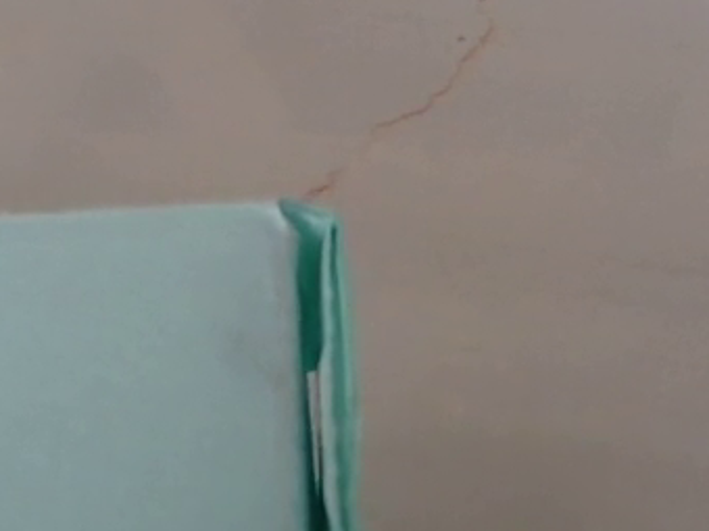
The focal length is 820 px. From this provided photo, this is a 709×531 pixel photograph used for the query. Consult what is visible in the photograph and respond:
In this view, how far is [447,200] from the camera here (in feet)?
0.538

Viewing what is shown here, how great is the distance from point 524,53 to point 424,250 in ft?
0.149

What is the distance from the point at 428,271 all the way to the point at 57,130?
9.0cm

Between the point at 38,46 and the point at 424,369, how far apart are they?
0.117 m

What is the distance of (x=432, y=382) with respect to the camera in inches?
6.11

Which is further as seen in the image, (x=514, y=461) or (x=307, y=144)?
(x=307, y=144)

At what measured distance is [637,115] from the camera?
162 millimetres

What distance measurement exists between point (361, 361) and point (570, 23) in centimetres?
7.9

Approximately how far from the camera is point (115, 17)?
0.618 feet

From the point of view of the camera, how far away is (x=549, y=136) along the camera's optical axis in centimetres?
16.4

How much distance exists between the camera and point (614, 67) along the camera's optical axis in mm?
165

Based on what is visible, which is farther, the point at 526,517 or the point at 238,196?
the point at 238,196

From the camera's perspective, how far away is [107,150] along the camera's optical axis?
180mm

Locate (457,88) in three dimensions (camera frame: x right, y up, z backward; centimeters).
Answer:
(2.1, 3.6, -17.0)

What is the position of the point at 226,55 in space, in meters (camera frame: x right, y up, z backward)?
(-0.028, 0.046, -0.181)

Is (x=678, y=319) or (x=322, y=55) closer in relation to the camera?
(x=678, y=319)

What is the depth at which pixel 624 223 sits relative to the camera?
157 mm

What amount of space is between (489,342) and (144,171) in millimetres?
82

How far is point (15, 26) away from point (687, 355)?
163mm

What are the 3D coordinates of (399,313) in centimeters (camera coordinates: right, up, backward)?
(0.9, -0.9, -16.0)

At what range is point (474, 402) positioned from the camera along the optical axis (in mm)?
153
